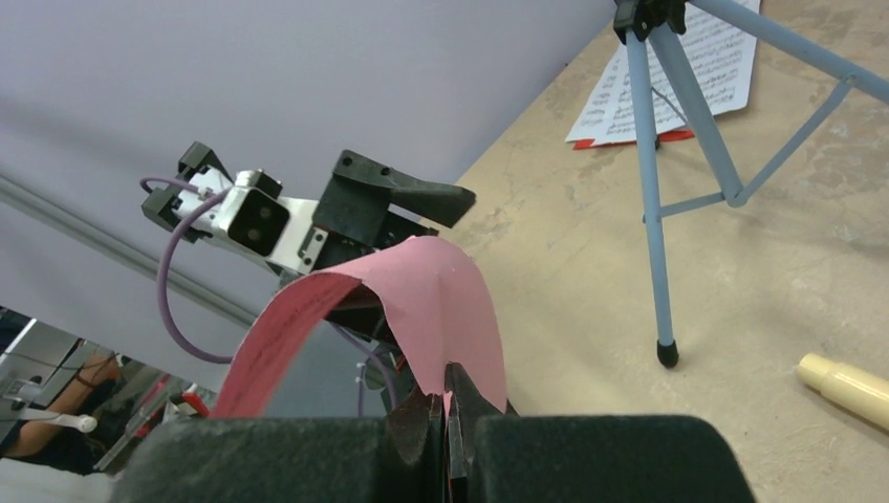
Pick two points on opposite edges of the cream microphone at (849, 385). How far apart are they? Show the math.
Real size ≈ 3.2 cm
Edge pixels: (838, 407), (859, 369)
Size in the image = √((859 − 838)² + (407 − 369)²) = 43 px
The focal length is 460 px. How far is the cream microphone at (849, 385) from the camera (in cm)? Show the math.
Depth = focal length × real size / size in the image = 460 × 3.2 / 43 = 34.2 cm
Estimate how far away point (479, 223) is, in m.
0.806
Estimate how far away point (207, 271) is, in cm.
85.1
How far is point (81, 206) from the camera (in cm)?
73.6
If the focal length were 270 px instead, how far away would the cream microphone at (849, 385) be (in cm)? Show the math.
Depth = focal length × real size / size in the image = 270 × 3.2 / 43 = 20.1 cm
